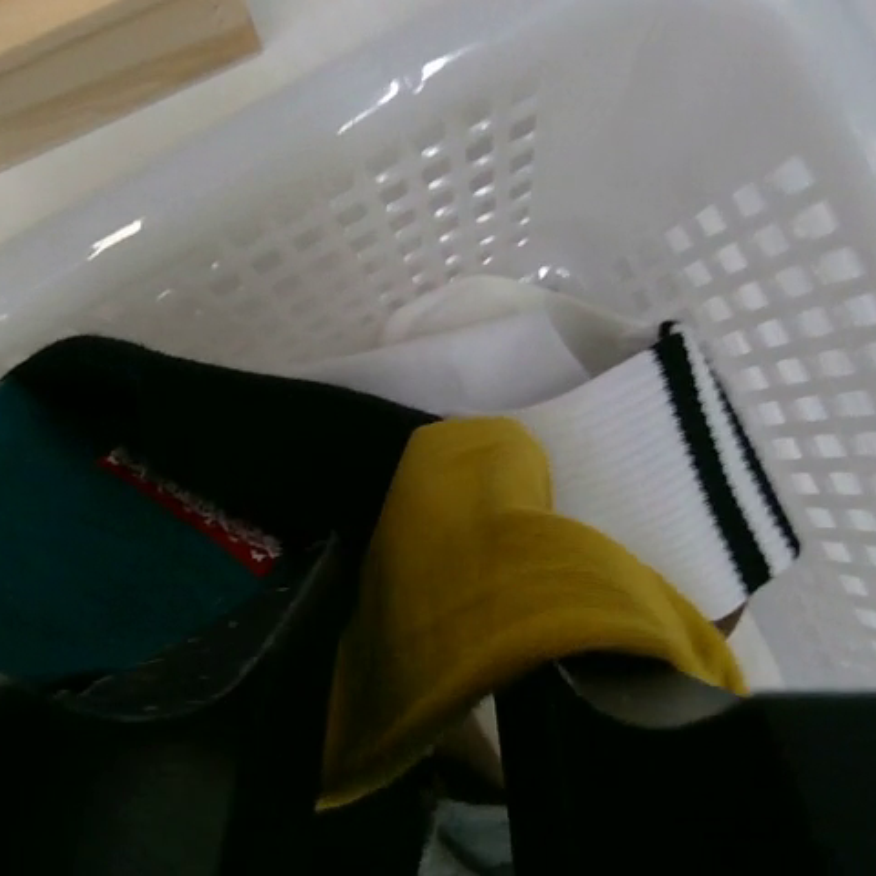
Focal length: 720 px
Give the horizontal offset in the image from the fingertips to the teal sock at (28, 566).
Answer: left: 0.070 m
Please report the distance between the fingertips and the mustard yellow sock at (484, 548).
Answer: approximately 0.040 m
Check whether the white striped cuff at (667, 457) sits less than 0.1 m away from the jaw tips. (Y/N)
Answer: Y
